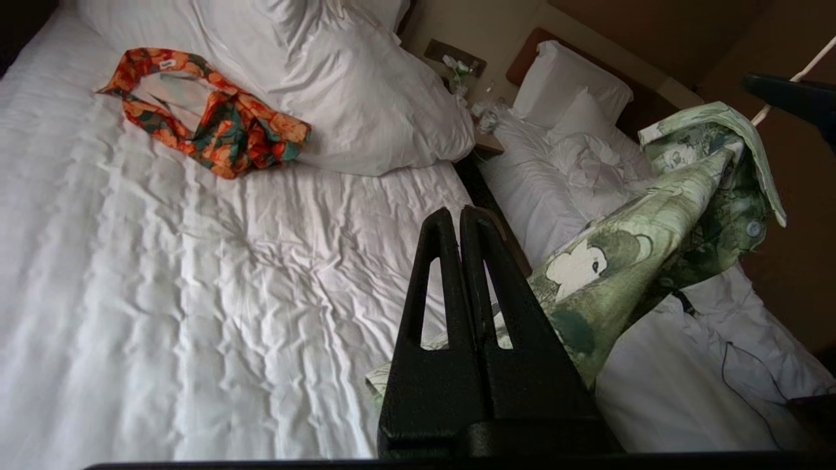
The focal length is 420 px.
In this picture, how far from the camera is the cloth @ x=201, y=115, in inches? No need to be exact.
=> About 37 in.
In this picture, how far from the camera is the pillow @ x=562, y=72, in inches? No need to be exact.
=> About 87 in.
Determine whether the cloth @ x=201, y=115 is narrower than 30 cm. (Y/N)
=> Y.
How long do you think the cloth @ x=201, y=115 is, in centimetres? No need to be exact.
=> About 42 cm.
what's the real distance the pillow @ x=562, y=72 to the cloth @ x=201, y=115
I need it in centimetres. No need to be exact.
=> About 189 cm.
